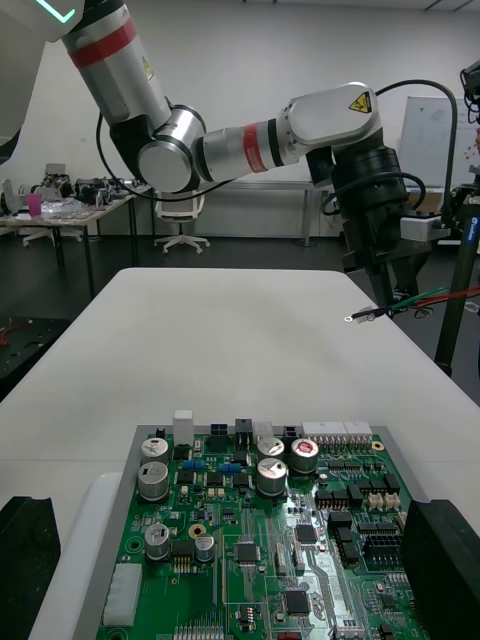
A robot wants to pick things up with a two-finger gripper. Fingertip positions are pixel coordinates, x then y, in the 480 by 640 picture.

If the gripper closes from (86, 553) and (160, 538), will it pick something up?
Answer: No

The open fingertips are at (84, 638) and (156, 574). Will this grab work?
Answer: No

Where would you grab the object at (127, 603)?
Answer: [[85, 595], [162, 598]]

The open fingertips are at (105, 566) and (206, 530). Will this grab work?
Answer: No

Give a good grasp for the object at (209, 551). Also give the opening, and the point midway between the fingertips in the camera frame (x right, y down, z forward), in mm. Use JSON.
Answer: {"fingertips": [[142, 523], [216, 582]], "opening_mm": 53, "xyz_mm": [-30, 118, 201]}

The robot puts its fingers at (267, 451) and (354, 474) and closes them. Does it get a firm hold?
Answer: No

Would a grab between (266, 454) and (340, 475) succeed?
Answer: No

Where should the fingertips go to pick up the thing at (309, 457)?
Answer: [[301, 433], [320, 498]]

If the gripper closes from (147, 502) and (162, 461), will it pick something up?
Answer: No

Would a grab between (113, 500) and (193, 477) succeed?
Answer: Yes

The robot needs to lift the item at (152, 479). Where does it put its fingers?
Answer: [[119, 493], [187, 481]]

